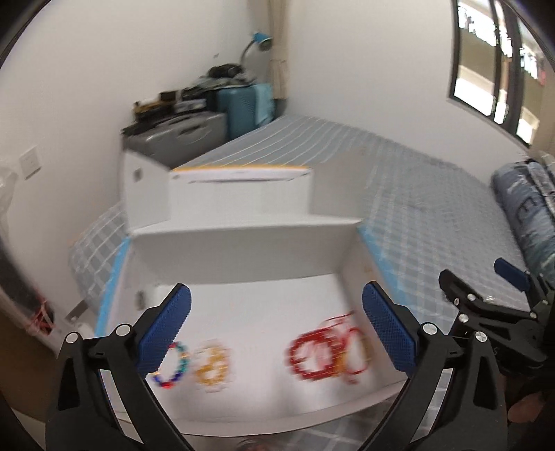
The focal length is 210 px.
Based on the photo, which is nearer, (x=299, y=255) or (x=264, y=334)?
(x=264, y=334)

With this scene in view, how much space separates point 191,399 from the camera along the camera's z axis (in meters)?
0.192

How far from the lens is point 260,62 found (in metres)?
1.028

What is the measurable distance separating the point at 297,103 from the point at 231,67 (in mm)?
494

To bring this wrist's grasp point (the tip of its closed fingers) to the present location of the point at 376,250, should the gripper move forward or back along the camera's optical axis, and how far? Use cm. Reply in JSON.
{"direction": "forward", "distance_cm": 13.2}

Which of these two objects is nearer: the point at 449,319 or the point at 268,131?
the point at 449,319

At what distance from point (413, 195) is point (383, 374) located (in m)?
0.676

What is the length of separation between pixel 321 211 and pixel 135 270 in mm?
375

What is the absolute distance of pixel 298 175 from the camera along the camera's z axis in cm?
50.9

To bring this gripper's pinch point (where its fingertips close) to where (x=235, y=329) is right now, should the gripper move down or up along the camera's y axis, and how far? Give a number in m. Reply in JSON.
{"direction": "down", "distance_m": 0.112}

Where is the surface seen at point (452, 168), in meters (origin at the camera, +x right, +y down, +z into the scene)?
(1.001, -0.337, 0.863)

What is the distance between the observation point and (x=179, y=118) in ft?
2.450

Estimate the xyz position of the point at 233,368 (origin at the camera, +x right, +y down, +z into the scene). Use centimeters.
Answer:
(-5.7, 18.7, 23.6)

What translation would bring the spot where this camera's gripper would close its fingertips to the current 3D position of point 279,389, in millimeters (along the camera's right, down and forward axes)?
(4, 174, 87)

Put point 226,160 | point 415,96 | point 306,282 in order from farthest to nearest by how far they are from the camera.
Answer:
point 415,96, point 226,160, point 306,282

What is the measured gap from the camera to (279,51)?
92.1 cm

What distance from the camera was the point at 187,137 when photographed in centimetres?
74.4

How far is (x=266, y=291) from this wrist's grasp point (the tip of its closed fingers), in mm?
218

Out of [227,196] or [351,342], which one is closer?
[351,342]

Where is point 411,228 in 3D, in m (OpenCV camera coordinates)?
(0.386, 0.003, 0.519)

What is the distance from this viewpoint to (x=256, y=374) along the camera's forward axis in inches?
9.18

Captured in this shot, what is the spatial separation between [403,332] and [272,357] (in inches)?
9.39

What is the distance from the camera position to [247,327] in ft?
0.938

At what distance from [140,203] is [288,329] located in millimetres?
297

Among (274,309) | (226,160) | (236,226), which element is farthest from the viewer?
(226,160)

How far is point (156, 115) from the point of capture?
69.3 cm

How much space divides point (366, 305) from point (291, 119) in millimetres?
1237
